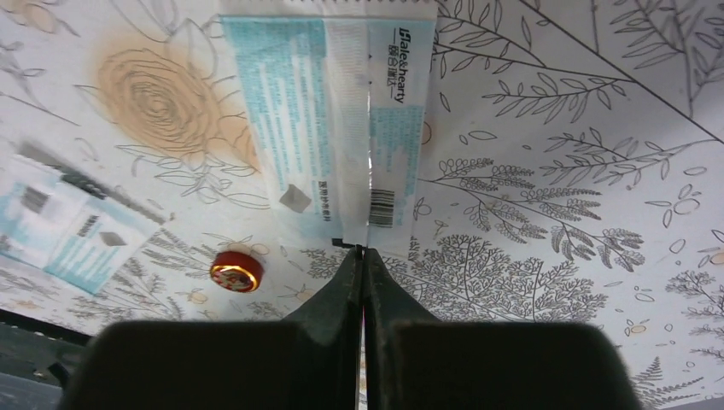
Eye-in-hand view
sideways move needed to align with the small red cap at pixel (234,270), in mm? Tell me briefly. Best guess: 63 mm to the left.
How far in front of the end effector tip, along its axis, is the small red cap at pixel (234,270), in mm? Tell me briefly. 11 mm in the pointing direction.
